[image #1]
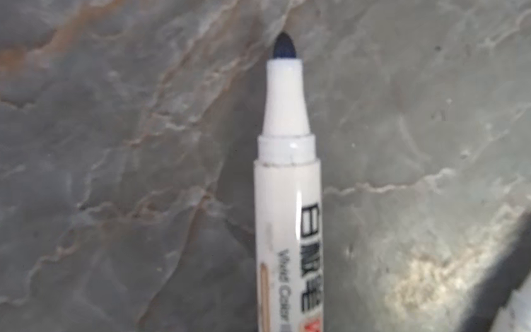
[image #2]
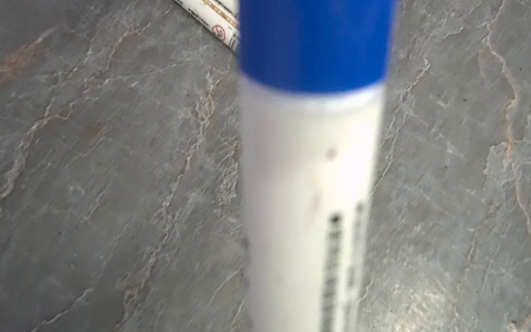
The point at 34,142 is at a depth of 20.0cm.
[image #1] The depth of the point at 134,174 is 9.9cm.
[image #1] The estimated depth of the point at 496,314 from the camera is 10.3cm.
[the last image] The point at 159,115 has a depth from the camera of 21.4cm.
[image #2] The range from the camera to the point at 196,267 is 19.9cm.
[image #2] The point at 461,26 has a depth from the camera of 26.7cm.
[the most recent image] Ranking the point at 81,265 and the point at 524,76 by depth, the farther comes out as the point at 524,76.
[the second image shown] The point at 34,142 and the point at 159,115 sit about 5.7cm from each other.
